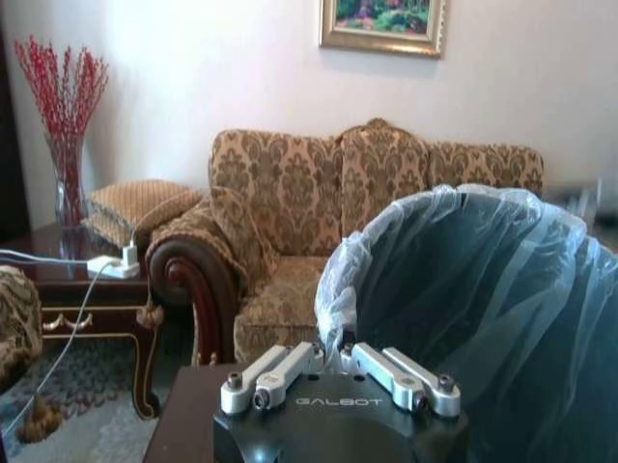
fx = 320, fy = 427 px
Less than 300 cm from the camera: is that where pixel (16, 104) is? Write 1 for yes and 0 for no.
1

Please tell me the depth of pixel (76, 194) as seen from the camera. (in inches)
70.2 in

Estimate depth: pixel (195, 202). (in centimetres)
170.9 cm

